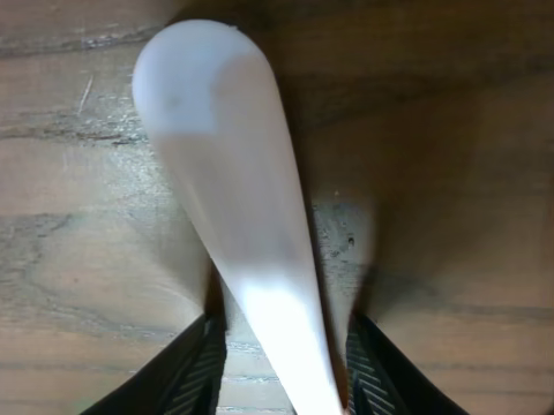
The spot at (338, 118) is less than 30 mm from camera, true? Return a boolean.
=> False
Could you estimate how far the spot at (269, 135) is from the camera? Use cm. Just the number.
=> 6.2
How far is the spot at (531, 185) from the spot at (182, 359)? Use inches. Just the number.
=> 3.0
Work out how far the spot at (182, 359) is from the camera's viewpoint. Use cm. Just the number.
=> 7.5
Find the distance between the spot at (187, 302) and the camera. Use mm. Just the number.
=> 93
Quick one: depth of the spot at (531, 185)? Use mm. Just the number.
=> 72
